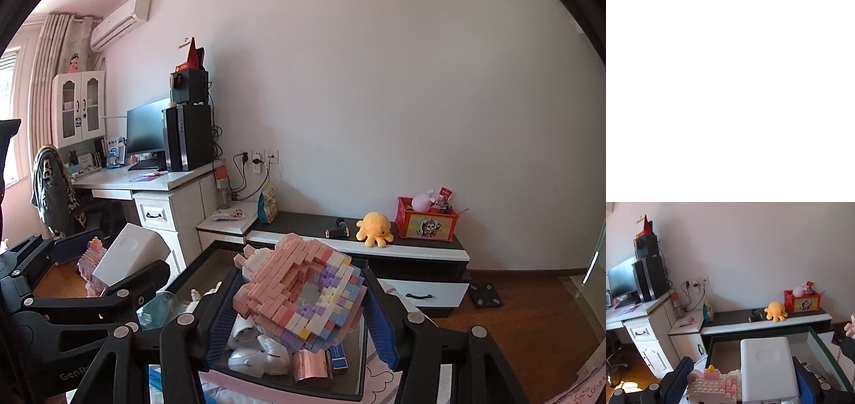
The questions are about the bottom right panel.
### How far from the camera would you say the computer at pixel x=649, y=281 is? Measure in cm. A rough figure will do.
100

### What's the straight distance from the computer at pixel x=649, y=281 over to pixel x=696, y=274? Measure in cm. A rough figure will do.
47

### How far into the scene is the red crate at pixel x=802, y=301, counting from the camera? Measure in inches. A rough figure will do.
45

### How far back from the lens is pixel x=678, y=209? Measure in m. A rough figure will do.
1.10

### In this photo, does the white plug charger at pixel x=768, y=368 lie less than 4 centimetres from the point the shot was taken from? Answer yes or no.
no

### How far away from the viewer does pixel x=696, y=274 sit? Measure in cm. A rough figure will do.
132

